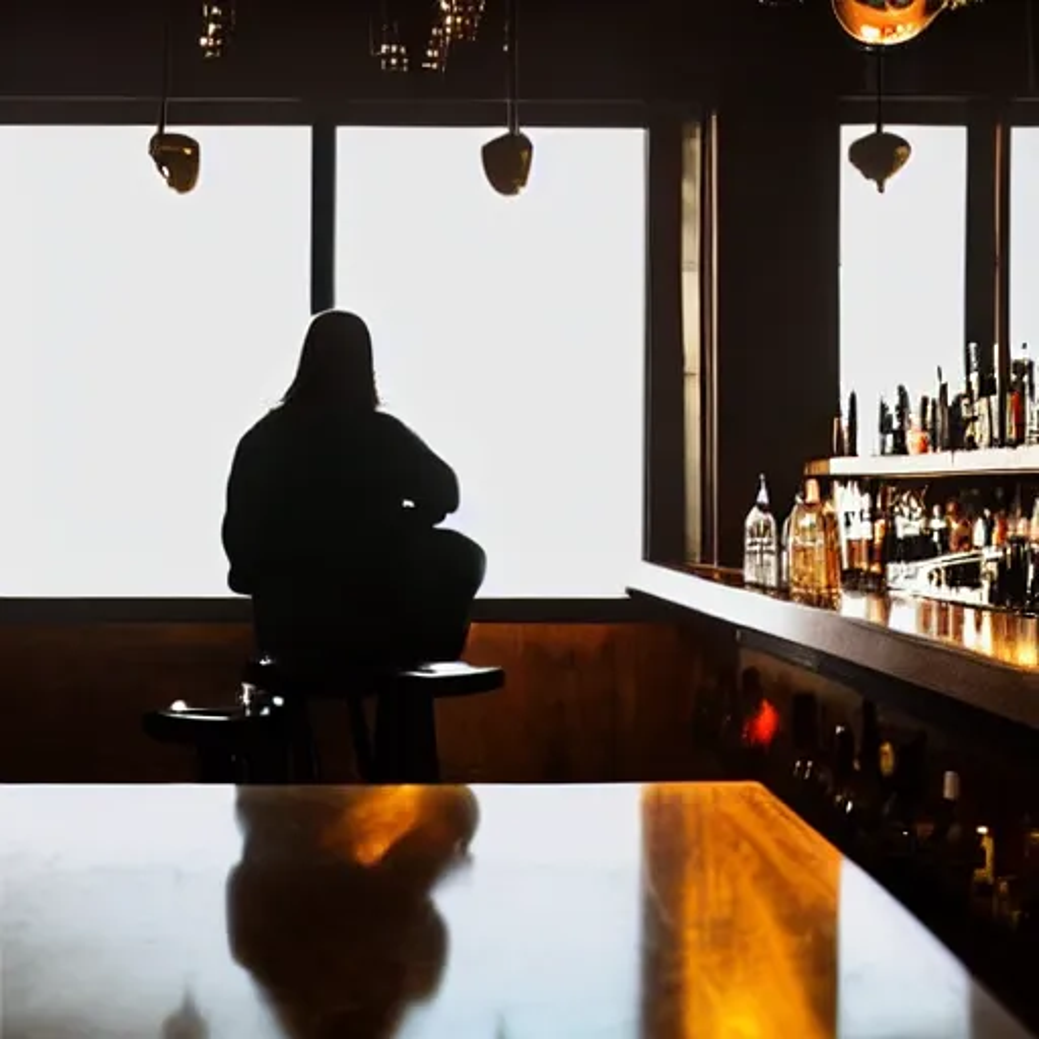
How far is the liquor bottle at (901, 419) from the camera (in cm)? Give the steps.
Endpoints: (904, 386), (899, 453)
Physical size ≈ 17.3 cm
Size in the image = √((904 − 899)² + (453 − 386)²) = 67 px
Focal length ≈ 1650 px
Distance = focal length × physical size / size in the image = 1650 × 17.3 / 67 = 426.0 cm
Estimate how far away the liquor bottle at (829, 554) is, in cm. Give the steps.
Endpoints: (828, 502), (833, 607)
Physical size ≈ 23.2 cm
Size in the image = √((833 − 828)² + (607 − 502)²) = 105 px
Distance = focal length × physical size / size in the image = 1650 × 23.2 / 105 = 364.6 cm
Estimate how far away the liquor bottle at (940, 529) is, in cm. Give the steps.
Endpoints: (935, 504), (943, 554)
Physical size ≈ 12.0 cm
Size in the image = √((943 − 935)² + (554 − 504)²) = 51 px
Distance = focal length × physical size / size in the image = 1650 × 12.0 / 51 = 388.2 cm
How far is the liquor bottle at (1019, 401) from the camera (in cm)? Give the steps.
Endpoints: (1024, 344), (1020, 444)
Physical size ≈ 21.2 cm
Size in the image = √((1024 − 1020)² + (444 − 344)²) = 100 px
Distance = focal length × physical size / size in the image = 1650 × 21.2 / 100 = 349.8 cm
